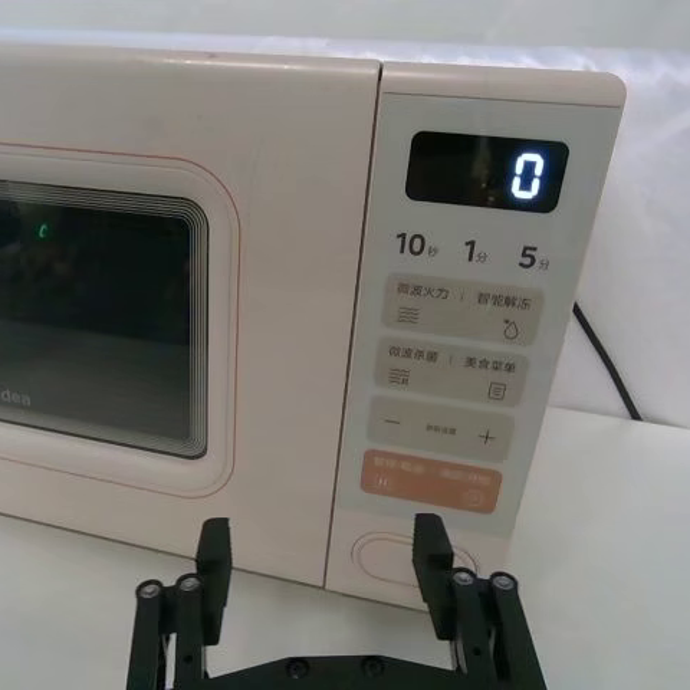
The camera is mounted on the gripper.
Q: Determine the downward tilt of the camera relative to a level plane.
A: Roughly 22 deg.
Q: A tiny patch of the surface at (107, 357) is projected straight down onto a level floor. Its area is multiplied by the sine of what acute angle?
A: Roughly 0 deg.
